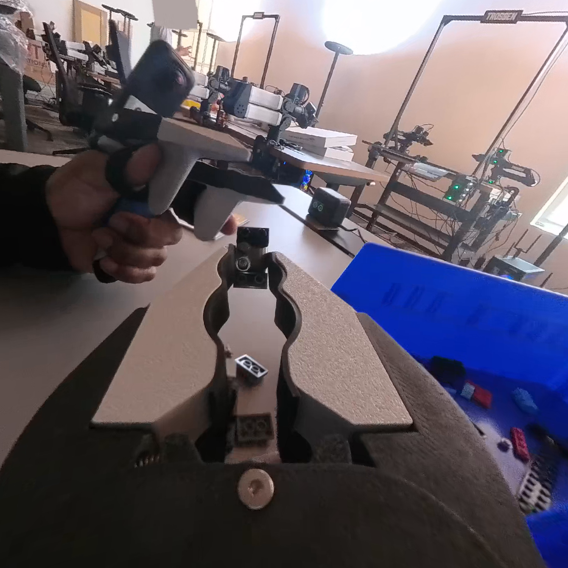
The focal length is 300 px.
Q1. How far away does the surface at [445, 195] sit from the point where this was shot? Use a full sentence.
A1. Along the camera's viewing axis, the surface at [445, 195] is 2503 mm out.

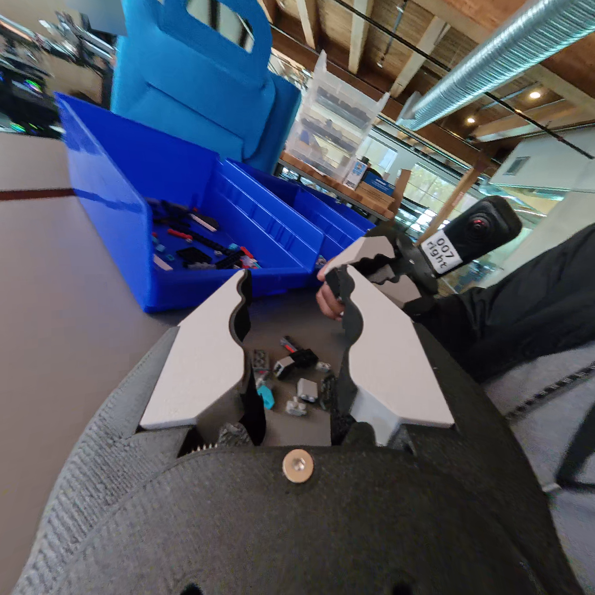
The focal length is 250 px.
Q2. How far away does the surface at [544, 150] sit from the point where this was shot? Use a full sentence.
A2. Along the camera's viewing axis, the surface at [544, 150] is 4272 mm out.

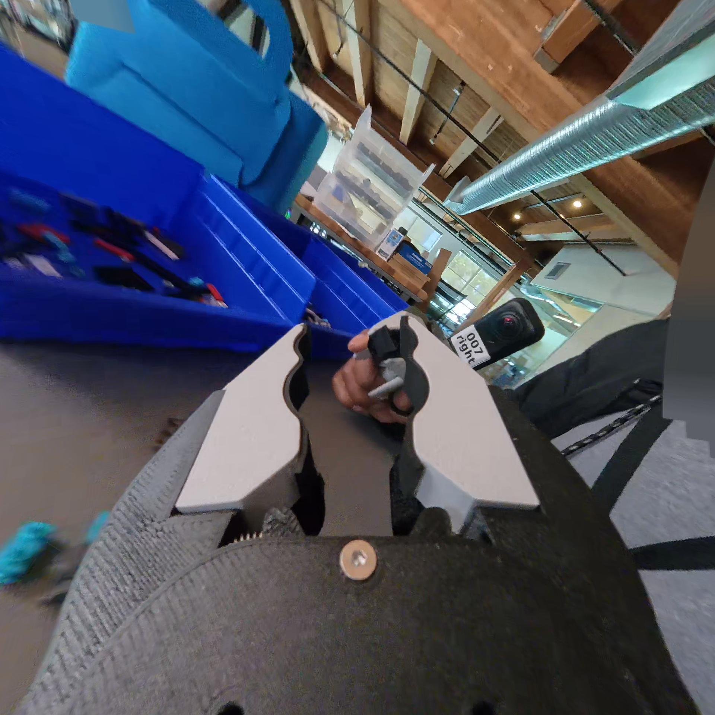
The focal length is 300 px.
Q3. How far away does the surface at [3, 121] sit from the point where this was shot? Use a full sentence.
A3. Along the camera's viewing axis, the surface at [3, 121] is 276 mm out.

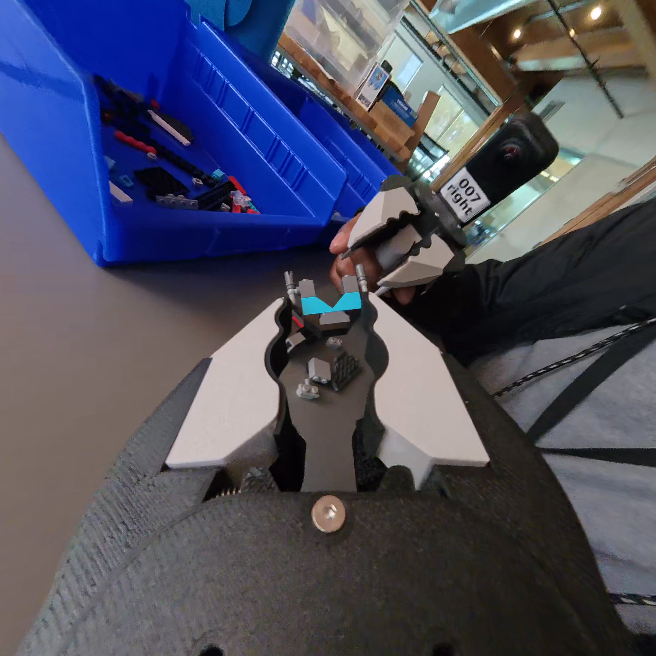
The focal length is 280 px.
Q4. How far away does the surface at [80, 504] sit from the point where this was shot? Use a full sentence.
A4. Along the camera's viewing axis, the surface at [80, 504] is 109 mm out.

